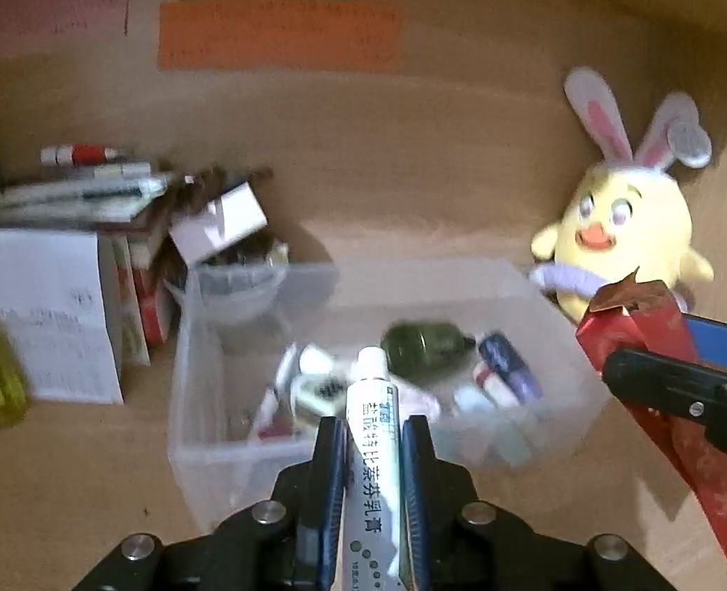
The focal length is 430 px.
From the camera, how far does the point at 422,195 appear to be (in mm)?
422

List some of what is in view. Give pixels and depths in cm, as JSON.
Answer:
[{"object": "plush chick", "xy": [621, 232], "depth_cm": 34.6}, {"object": "wooden desk", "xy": [24, 499], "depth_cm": 18.8}]

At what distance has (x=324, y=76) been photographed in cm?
33.9

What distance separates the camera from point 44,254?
8.24 inches

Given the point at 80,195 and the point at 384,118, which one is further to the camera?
the point at 384,118

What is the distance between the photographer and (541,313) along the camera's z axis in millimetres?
309

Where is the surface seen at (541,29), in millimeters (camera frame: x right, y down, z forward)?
(174, -269, 345)

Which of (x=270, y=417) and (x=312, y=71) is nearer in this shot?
(x=270, y=417)

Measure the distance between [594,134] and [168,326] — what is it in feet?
1.510

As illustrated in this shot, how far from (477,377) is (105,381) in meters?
0.280

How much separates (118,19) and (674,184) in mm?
530

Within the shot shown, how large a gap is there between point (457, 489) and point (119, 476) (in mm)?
233

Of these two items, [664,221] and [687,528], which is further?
[664,221]

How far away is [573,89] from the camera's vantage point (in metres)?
0.373

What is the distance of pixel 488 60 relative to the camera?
357 mm

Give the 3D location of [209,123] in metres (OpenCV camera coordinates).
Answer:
(-0.133, -0.150, 0.336)

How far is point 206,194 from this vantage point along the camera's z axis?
0.975 feet

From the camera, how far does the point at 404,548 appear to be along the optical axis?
9.0 cm
